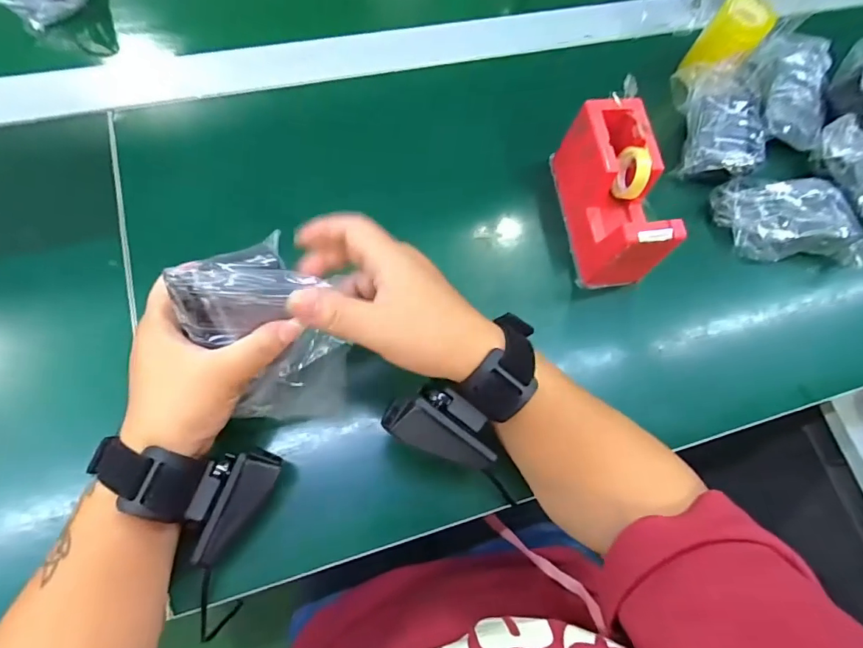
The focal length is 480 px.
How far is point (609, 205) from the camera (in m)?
0.361
